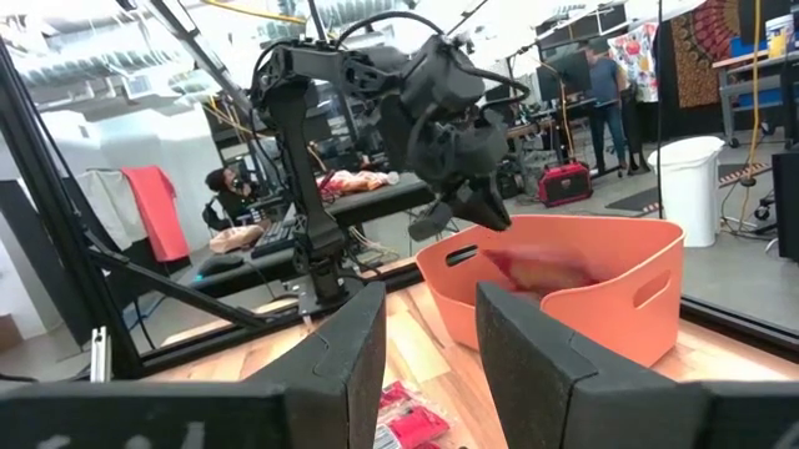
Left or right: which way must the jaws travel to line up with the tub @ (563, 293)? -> My answer: right.
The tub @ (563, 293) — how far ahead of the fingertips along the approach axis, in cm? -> The tub @ (563, 293) is 19.3 cm ahead.
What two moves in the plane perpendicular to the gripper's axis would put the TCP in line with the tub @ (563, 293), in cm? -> You'd move 12.5 cm to the right and 11.1 cm down.
